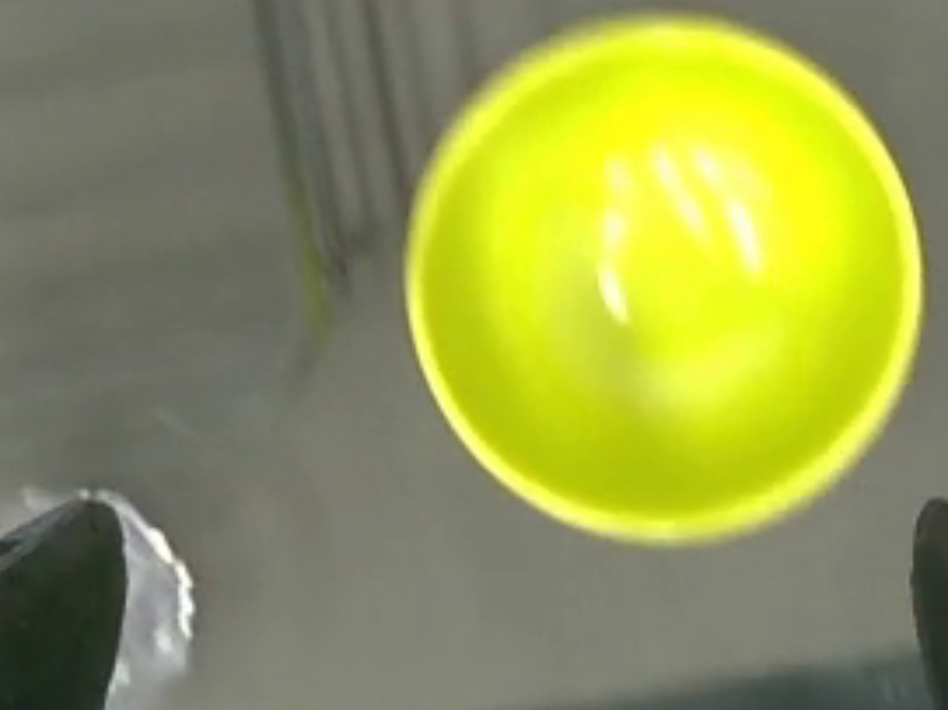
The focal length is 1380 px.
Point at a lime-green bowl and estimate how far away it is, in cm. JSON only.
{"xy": [662, 232], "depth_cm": 34.0}
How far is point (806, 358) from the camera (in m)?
0.32
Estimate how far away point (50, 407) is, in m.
0.38
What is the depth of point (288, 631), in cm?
37.4
